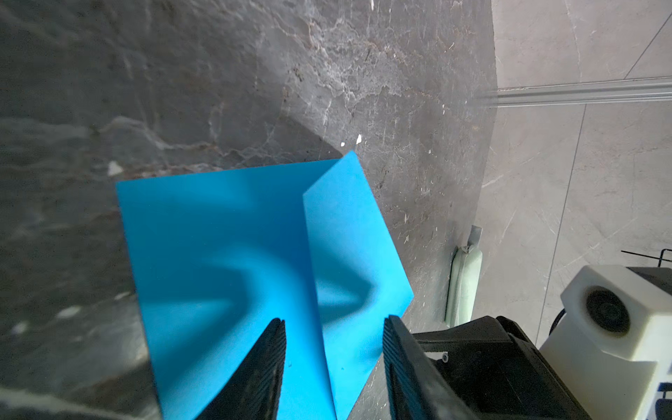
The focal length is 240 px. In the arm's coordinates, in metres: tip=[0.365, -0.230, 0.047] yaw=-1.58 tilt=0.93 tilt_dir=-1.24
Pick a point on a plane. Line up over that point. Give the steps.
Plane: pixel (236, 236)
Going straight down, the gripper lands at: (294, 311)
Offset right in the image ~ -0.021 m
Offset up in the image ~ 0.039 m
Image right, in the arm's axes = (cos(yaw), sin(yaw)) = (cos(-1.58), sin(-1.58)) = (-0.009, -1.000)
Image up, in the arm's axes = (-sin(yaw), cos(yaw)) = (1.000, -0.009)
Move = offset right * image right + offset up * image up = -0.021 * (-0.009, -1.000) + 0.039 * (1.000, -0.009) = (0.039, 0.021) m
Target = tip + move = (0.365, -0.230) + (0.039, 0.021) = (0.404, -0.209) m
Length of the move = sqrt(0.039**2 + 0.021**2) = 0.044 m
Lined up before the move (within 0.02 m)? 0.044 >= 0.02, so no
